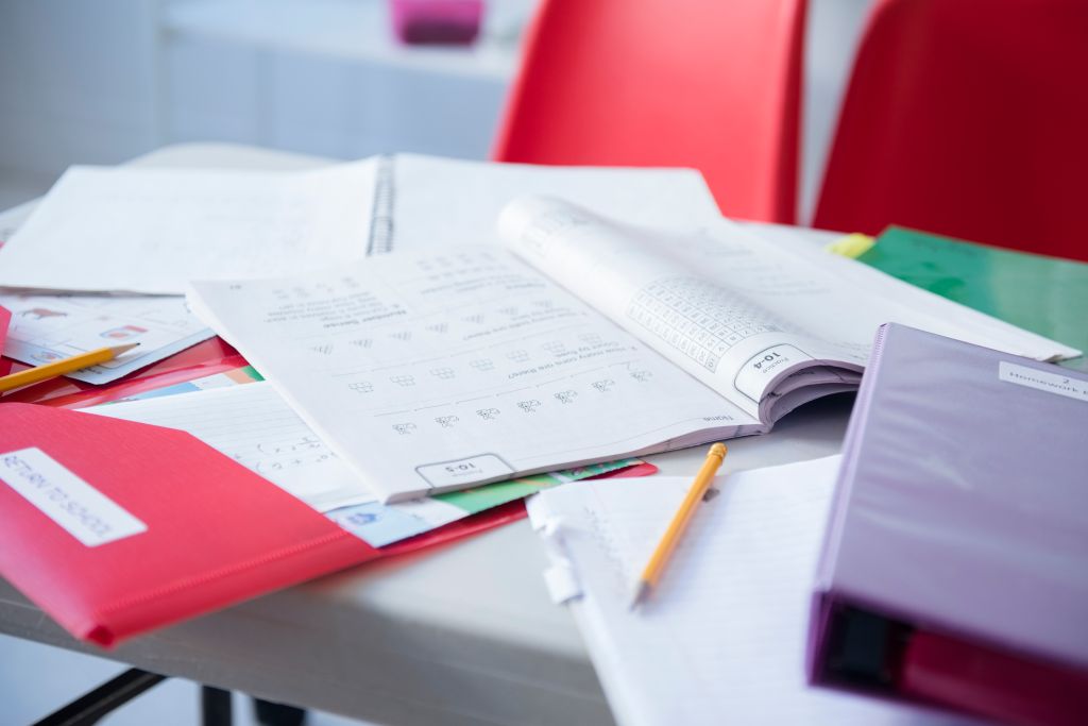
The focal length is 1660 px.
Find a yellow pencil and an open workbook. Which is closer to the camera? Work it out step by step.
Yellow pencil: at (677, 526), depth ≈ 79.9 cm
Open workbook: at (568, 341), depth ≈ 99.2 cm
Compare the depths: 79.9 < 99.2
Answer: yellow pencil
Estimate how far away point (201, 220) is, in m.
1.194
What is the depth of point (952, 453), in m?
0.773
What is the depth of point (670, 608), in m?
0.755
